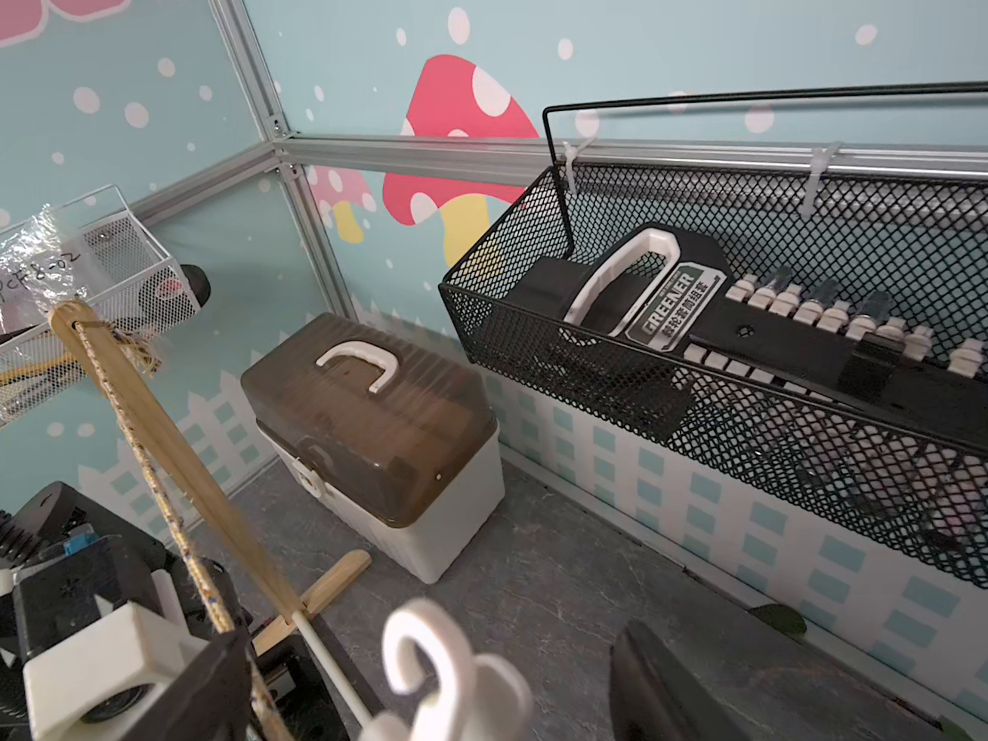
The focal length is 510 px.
Lining up the fingers on the white clip at (824,155) means moving them 22.7 centimeters to the right and 6.6 centimeters up.
Along where the gripper points, the separation between its tips and the white clip at (824,155) is 25.8 centimeters.
